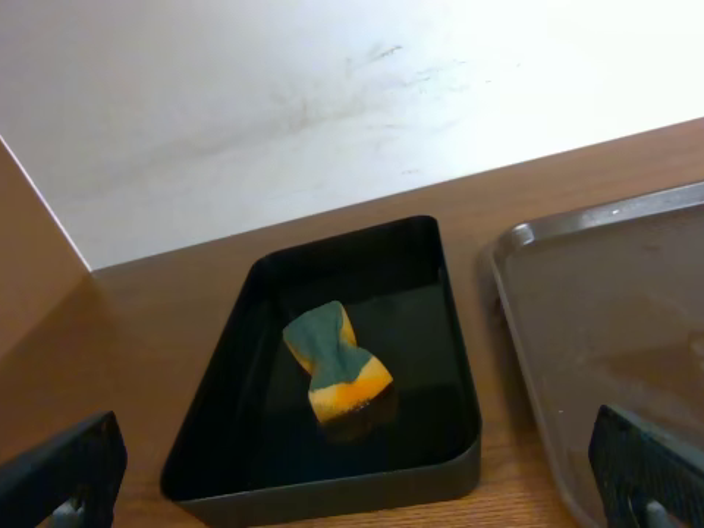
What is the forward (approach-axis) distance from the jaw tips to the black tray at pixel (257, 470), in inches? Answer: 6 inches
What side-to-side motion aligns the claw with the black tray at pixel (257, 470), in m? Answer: 0.07 meters left
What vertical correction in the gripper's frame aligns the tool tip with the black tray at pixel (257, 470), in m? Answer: 0.19 meters down
